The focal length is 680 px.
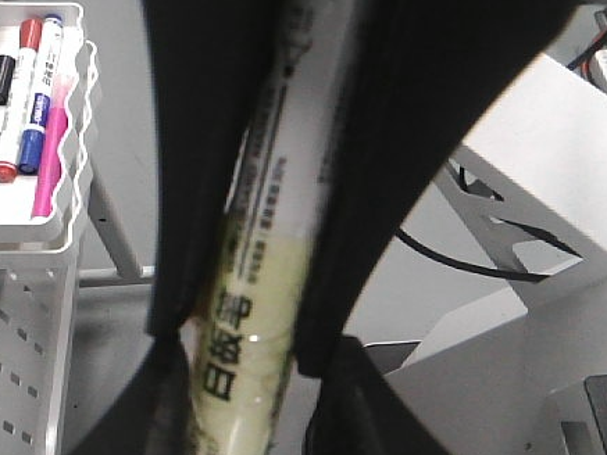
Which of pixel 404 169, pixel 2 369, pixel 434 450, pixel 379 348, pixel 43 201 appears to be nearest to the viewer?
pixel 434 450

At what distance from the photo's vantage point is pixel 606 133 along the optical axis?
1.547 feet

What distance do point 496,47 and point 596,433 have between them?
310 mm

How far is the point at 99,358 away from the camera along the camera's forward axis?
111.4 cm

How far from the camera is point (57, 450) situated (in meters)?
0.640

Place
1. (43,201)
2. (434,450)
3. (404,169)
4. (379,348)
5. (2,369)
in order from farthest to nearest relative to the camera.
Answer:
(379,348) > (2,369) > (43,201) > (404,169) > (434,450)

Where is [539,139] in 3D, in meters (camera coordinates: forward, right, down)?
(0.466, 0.156, -0.059)

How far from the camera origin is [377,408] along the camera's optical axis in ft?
0.300

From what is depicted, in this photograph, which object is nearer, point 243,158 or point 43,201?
point 243,158

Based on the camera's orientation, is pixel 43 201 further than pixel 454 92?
Yes

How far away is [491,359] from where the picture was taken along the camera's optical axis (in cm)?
64.1

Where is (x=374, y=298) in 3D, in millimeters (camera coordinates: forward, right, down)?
(1194, 121, 122)

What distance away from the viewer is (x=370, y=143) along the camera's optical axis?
102 millimetres

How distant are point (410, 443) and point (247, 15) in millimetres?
59

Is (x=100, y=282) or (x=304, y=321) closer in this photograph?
(x=304, y=321)

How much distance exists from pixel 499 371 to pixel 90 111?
0.414 meters

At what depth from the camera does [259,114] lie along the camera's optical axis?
10.1 centimetres

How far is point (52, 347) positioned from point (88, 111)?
0.863 feet

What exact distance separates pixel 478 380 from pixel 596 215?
0.244 metres

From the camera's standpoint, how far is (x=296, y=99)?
0.325ft

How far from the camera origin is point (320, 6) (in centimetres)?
9.4

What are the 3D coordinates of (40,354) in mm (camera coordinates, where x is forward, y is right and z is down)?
(641, -247, 120)
